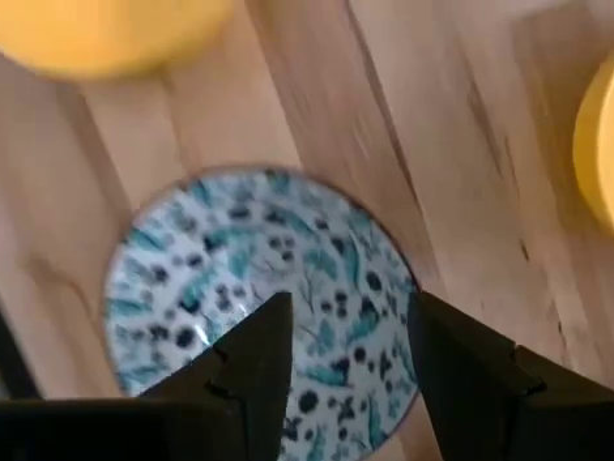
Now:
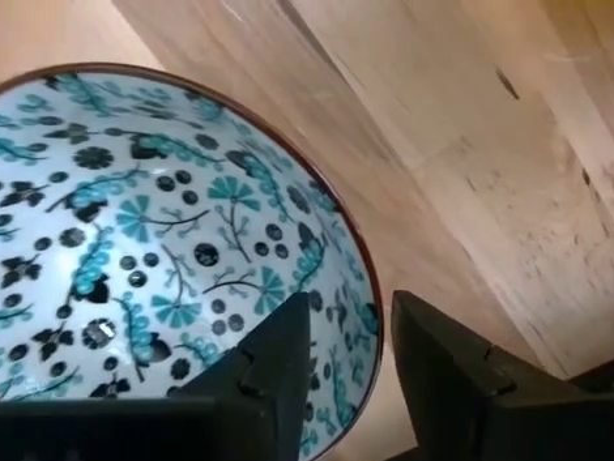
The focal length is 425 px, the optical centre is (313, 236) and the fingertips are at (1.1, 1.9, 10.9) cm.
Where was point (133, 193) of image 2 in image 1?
[249, 243]
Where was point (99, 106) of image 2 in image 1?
[282, 193]
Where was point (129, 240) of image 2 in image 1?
[230, 275]
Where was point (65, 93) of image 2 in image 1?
[272, 183]
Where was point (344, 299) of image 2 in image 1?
[391, 356]
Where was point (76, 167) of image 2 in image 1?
[224, 216]
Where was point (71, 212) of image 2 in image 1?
[203, 243]
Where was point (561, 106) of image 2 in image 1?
[553, 274]
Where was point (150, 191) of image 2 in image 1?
[261, 244]
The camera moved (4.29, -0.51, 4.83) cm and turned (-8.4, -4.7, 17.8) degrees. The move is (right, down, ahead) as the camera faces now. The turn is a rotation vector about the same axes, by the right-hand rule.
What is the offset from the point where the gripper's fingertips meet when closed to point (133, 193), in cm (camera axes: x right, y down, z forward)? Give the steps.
In image 1: (249, 243)
Lens distortion: small
Without the rotation = (249, 243) rotated by (8.4, 4.7, -17.8) degrees = (279, 195)
Shift in x = 279 - 133 = 146 px
Pixels from centre = 279 - 313 = -34 px
Depth = (focal length * move right - pixels from centre * move ahead) / shift = (425 * 4.29 - (-34) * 4.83) / 146 = (1823.25 - (-164.22)) / 146 = 1987.47 / 146 = 13.6 cm
Right of the camera = (x - centre x) * depth / focal length = (133 - 313) * 13.6 / 425 = -5.8 cm
Down from the camera = (y - centre y) * depth / focal length = (193 - 236) * 13.6 / 425 = -1.4 cm
From the fingertips = (right, down, depth) - fingertips = (-5.8, -1.4, 13.6) - (1.1, 1.9, 10.9) = (-6.9, -3.3, 2.7) cm
Between the fingers? no
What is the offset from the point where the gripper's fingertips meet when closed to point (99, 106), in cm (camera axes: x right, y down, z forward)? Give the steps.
In image 1: (282, 193)
Lens distortion: small
Without the rotation = (282, 193) rotated by (8.4, 4.7, -17.8) degrees = (294, 136)
Shift in x = 294 - 99 = 195 px
Pixels from centre = 294 - 313 = -19 px
Depth = (focal length * move right - pixels from centre * move ahead) / shift = (425 * 4.29 - (-19) * 4.83) / 195 = (1823.25 - (-91.77)) / 195 = 1915.02 / 195 = 9.8 cm
Right of the camera = (x - centre x) * depth / focal length = (99 - 313) * 9.8 / 425 = -4.9 cm
Down from the camera = (y - centre y) * depth / focal length = (106 - 236) * 9.8 / 425 = -3.0 cm
From the fingertips = (right, down, depth) - fingertips = (-4.9, -3.0, 9.8) - (1.1, 1.9, 10.9) = (-6.0, -4.9, -1.1) cm
Between the fingers? no
